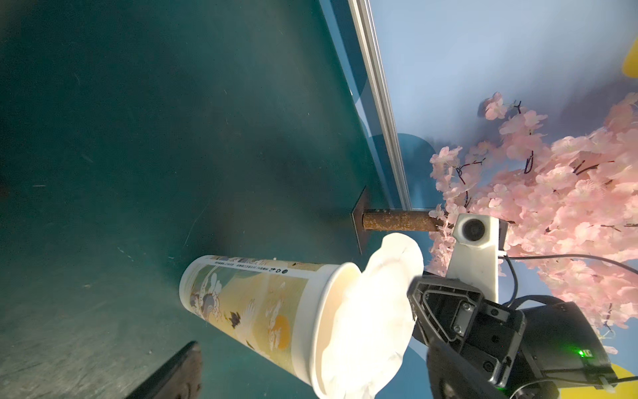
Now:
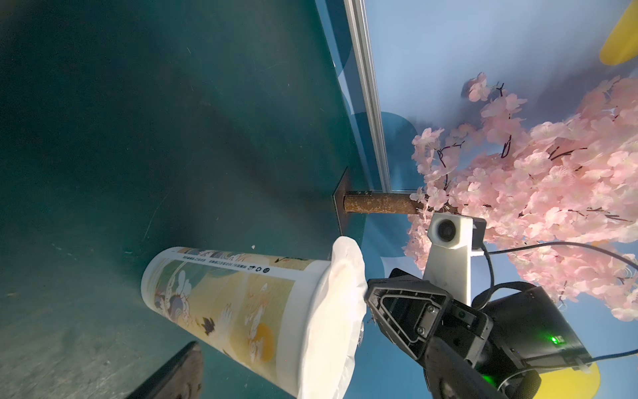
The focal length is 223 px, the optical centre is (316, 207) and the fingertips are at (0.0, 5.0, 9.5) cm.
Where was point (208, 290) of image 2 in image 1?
[235, 288]
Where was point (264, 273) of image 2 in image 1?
[282, 273]
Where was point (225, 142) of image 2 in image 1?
[253, 165]
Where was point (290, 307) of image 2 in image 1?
[304, 300]
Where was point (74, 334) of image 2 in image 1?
[127, 324]
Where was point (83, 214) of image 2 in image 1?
[140, 224]
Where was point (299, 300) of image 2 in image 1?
[311, 294]
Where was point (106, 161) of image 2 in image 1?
[158, 181]
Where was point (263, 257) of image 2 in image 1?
[282, 261]
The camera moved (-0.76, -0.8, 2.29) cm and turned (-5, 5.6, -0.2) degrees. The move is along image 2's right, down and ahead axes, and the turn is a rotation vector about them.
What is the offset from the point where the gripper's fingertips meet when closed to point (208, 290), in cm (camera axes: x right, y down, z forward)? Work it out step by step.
Match in image 1: (235, 288)
Lens distortion: small
With the camera's turn undone = (235, 288) rotated by (5, -5.6, 0.2) degrees = (212, 269)
Parallax in y = 269 − 290 = -21 px
Pixels from centre = 269 − 207 = 62 px
Depth = (focal length × move down − pixels from centre × move ahead) ÷ parallax = (223 × (-0.8) − 62 × 2.29) ÷ (-21) = (-178.4 − 141.98) ÷ (-21) = -320.38 ÷ (-21) = 15.3 cm
Right of the camera ≈ -7.3 cm
Down from the camera ≈ 5.2 cm
From the fingertips = (right, down, depth) − fingertips = (-7.3, 5.2, 15.3) − (0.0, 5.0, 9.5) = (-7.3, 0.2, 5.8) cm
Between the fingers? no
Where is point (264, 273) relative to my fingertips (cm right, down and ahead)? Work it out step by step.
Match in image 1: (282, 273)
Lens distortion: small
With the camera's turn undone = (282, 273) rotated by (5, -5.6, 0.2) degrees = (260, 253)
Parallax in y = 253 − 273 = -20 px
Pixels from centre = 253 − 207 = 46 px
Depth = (focal length × move down − pixels from centre × move ahead) ÷ parallax = (223 × (-0.8) − 46 × 2.29) ÷ (-20) = (-178.4 − 105.34) ÷ (-20) = -283.74 ÷ (-20) = 14.2 cm
Right of the camera ≈ -3.3 cm
Down from the camera ≈ 3.9 cm
From the fingertips = (right, down, depth) − fingertips = (-3.3, 3.9, 14.2) − (0.0, 5.0, 9.5) = (-3.3, -1.1, 4.7) cm
Between the fingers? no
